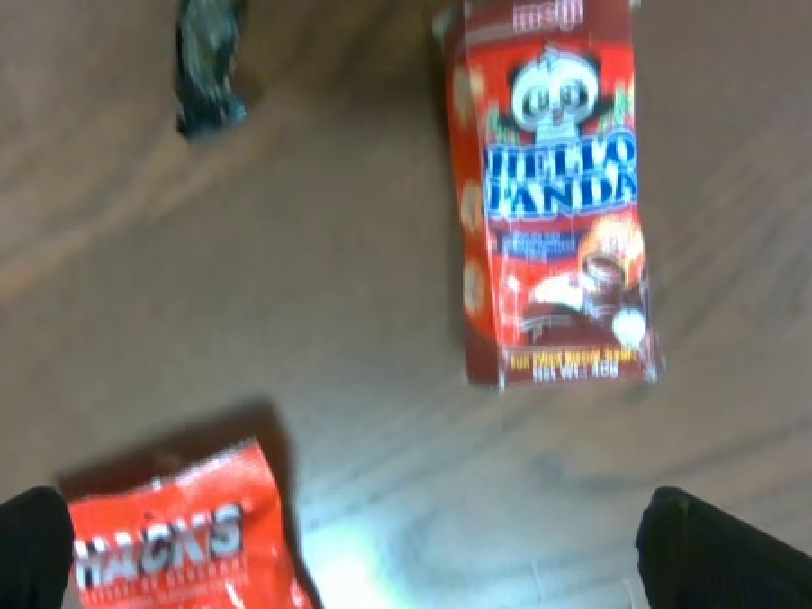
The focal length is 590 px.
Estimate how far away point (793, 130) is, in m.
0.246
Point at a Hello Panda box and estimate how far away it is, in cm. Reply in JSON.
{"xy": [557, 190], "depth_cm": 20.8}
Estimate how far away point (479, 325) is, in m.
0.227
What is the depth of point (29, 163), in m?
0.270
